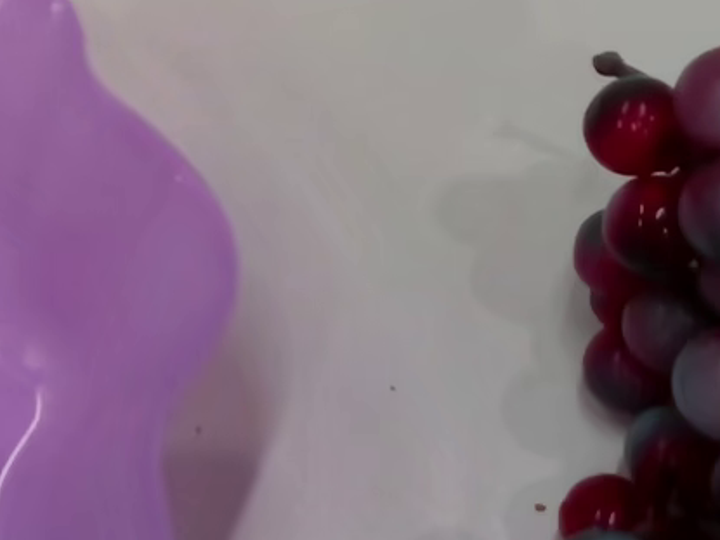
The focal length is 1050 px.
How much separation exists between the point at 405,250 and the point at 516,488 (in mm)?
61

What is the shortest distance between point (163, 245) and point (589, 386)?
0.302ft

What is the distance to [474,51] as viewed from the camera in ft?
0.891

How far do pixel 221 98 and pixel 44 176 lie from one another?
61 mm

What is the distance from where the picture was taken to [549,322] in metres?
0.234

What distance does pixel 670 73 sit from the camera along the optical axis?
0.870ft

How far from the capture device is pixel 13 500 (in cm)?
21.9

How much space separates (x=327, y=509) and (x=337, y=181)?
0.080 meters

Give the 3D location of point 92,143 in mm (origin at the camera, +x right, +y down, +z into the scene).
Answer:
(-52, -25, 208)

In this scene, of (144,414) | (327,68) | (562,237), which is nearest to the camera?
(144,414)

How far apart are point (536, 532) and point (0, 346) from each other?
0.121 metres

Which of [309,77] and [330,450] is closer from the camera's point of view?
[330,450]

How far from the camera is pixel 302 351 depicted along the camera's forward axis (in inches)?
9.23

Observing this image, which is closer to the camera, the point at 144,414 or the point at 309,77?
the point at 144,414

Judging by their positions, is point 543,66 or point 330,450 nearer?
point 330,450

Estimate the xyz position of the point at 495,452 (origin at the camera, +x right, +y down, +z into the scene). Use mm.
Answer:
(28, 38, 221)

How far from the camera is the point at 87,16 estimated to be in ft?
0.928

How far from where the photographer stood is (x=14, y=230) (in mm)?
234

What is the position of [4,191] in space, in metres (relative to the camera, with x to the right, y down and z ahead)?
(-0.076, -0.017, 0.232)

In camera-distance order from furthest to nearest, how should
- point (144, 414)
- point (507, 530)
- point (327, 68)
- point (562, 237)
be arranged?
point (327, 68) > point (562, 237) > point (507, 530) > point (144, 414)

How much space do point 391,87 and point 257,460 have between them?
0.101 metres

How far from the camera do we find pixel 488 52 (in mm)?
271

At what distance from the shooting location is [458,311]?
23.7cm
